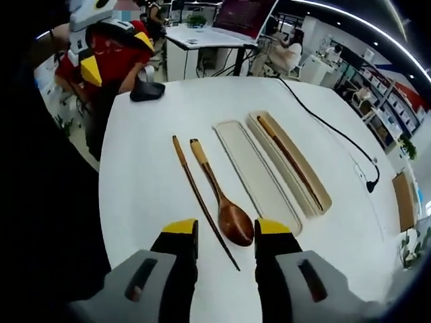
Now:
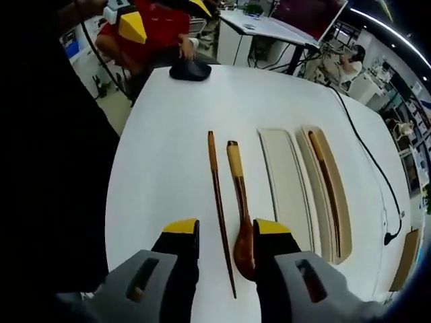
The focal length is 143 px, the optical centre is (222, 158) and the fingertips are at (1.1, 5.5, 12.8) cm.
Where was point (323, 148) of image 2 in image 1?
[273, 126]
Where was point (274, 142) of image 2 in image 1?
[228, 131]
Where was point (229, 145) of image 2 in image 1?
[192, 142]
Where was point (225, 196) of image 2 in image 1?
[198, 181]
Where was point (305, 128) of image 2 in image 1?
[253, 114]
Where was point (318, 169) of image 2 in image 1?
[273, 144]
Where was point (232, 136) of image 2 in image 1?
[192, 135]
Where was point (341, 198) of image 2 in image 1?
[303, 163]
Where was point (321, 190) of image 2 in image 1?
[281, 160]
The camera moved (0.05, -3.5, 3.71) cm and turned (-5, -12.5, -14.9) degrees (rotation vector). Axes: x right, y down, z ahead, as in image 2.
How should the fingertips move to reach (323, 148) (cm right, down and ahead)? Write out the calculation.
In image 1: (273, 126)
Lens distortion: significant, but it mostly cancels in the depth
Corrected for the turn = (273, 126) rotated by (5, 12.5, 14.9) degrees = (323, 129)
Disparity in y = 129 − 148 = -19 px
Pixels from centre = 129 − 158 = -29 px
Depth = (focal length × move down − pixels from centre × move ahead) ÷ disparity = (143 × (-3.5) − (-29) × 3.71) ÷ (-19) = (-500.5 − (-107.59)) ÷ (-19) = -392.91 ÷ (-19) = 20.7 cm
Right of the camera ≈ 17.9 cm
Down from the camera ≈ -1.7 cm
From the fingertips = (right, down, depth) − fingertips = (17.9, -1.7, 20.7) − (1.1, 5.5, 12.8) = (16.8, -7.2, 7.9) cm
Between the fingers? no
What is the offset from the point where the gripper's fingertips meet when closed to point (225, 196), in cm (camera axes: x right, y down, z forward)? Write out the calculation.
In image 1: (198, 181)
Lens distortion: small
Corrected for the turn = (198, 181) rotated by (5, 12.5, 14.9) degrees = (226, 165)
Disparity in y = 165 − 196 = -31 px
Pixels from centre = 165 − 158 = 7 px
Depth = (focal length × move down − pixels from centre × move ahead) ÷ disparity = (143 × (-3.5) − 7 × 3.71) ÷ (-31) = (-500.5 − 25.97) ÷ (-31) = -526.47 ÷ (-31) = 17.0 cm
Right of the camera ≈ 0.3 cm
Down from the camera ≈ 4.7 cm
From the fingertips = (right, down, depth) − fingertips = (0.3, 4.7, 17.0) − (1.1, 5.5, 12.8) = (-0.8, -0.8, 4.2) cm
Between the fingers? no
